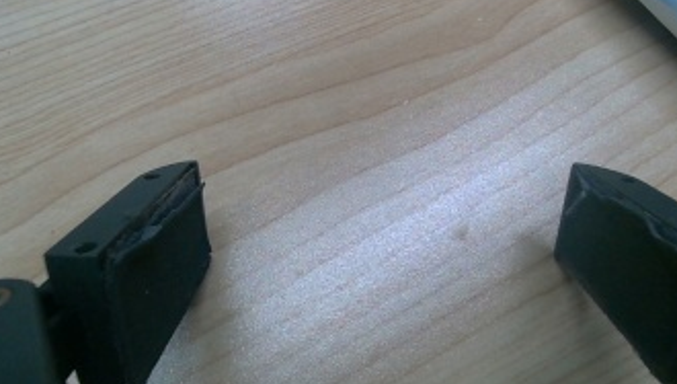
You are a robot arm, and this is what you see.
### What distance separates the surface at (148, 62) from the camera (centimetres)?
about 12.7 cm

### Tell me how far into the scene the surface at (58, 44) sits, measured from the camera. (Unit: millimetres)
about 130 mm

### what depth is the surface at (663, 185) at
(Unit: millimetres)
about 109 mm

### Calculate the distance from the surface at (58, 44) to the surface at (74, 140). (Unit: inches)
about 1.4 in

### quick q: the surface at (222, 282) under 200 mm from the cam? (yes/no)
yes

